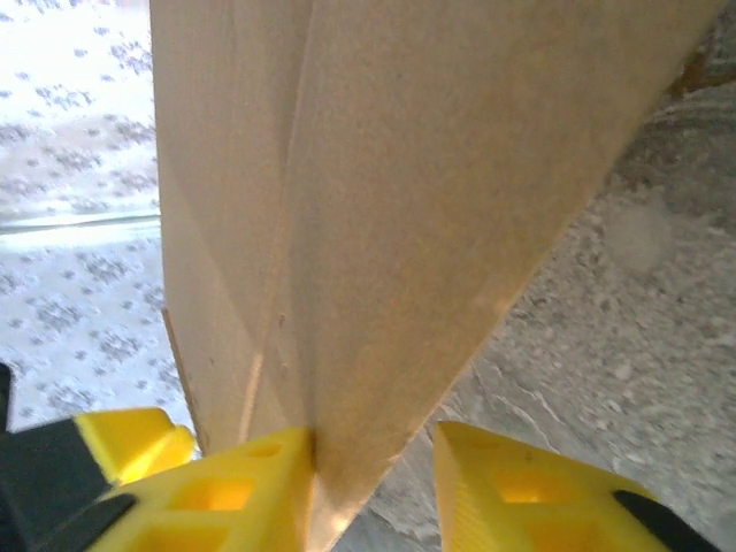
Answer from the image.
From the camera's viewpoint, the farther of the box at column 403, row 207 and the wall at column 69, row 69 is the wall.
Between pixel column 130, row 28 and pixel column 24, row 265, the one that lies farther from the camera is pixel column 24, row 265.
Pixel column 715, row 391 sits 8 cm from the camera.
